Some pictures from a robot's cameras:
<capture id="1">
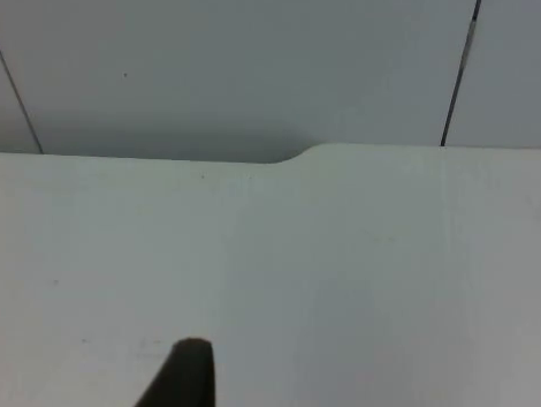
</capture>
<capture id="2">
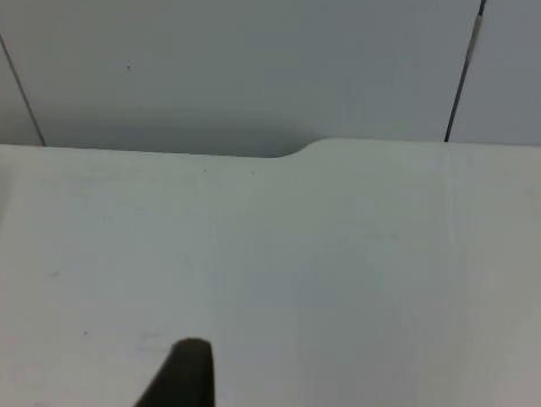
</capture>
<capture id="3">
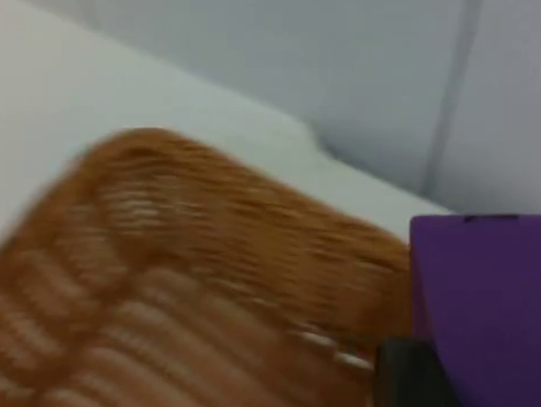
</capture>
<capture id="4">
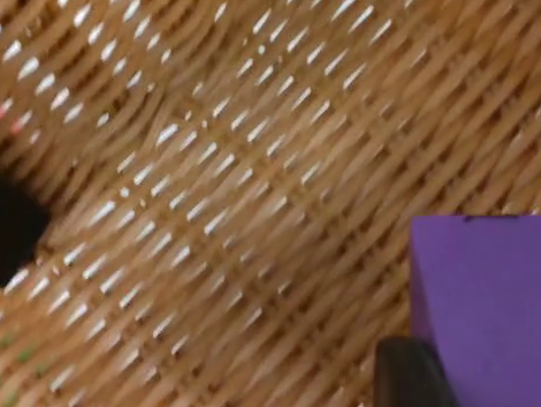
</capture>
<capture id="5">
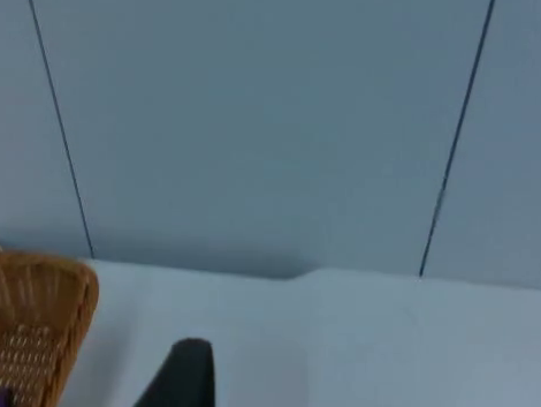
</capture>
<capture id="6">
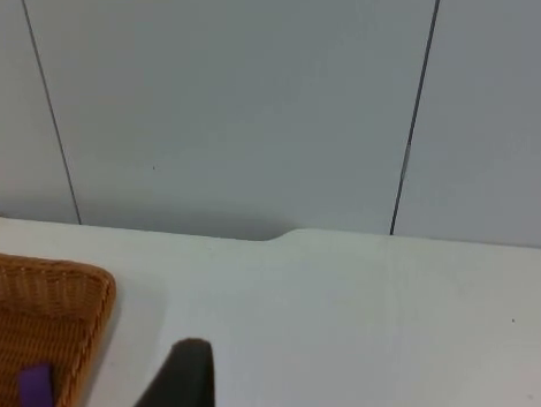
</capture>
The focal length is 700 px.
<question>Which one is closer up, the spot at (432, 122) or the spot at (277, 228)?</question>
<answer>The spot at (432, 122)</answer>
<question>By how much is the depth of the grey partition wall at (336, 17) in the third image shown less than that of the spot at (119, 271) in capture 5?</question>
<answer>24.8 cm</answer>
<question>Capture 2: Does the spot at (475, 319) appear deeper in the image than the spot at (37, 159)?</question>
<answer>No</answer>
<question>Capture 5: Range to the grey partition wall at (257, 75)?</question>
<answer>63.8 cm</answer>
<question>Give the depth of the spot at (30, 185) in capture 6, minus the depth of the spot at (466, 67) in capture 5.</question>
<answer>26.9 cm</answer>
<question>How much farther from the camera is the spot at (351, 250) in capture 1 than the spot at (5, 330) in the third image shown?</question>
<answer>9.1 cm</answer>
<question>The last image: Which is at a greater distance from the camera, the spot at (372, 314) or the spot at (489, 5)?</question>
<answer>The spot at (372, 314)</answer>
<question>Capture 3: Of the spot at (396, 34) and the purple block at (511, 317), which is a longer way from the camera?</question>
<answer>The spot at (396, 34)</answer>
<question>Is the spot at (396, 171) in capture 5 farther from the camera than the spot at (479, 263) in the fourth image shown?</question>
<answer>Yes</answer>
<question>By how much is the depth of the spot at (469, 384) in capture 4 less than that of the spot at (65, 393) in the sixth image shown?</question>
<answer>52.7 cm</answer>
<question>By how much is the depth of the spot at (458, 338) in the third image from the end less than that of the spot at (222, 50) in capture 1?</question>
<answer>47.6 cm</answer>
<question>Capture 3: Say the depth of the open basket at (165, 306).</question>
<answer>56.5 cm</answer>
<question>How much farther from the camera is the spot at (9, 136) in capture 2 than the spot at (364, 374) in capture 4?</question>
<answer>50.9 cm</answer>
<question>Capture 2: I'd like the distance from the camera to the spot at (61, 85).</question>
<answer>64.4 cm</answer>
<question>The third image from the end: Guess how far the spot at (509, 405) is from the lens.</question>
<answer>10.0 cm</answer>
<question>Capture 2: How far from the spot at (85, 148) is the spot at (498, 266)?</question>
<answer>41.5 cm</answer>
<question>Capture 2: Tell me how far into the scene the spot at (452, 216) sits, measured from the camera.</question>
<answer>60.7 cm</answer>
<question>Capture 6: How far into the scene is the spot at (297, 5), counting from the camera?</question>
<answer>64.0 cm</answer>
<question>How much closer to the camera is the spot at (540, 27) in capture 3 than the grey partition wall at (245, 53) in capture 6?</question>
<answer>21.0 cm</answer>
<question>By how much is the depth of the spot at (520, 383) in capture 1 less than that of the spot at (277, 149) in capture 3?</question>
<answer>16.0 cm</answer>
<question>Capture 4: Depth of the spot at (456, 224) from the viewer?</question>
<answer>13.0 cm</answer>
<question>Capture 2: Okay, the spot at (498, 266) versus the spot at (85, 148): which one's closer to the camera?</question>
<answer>The spot at (498, 266)</answer>
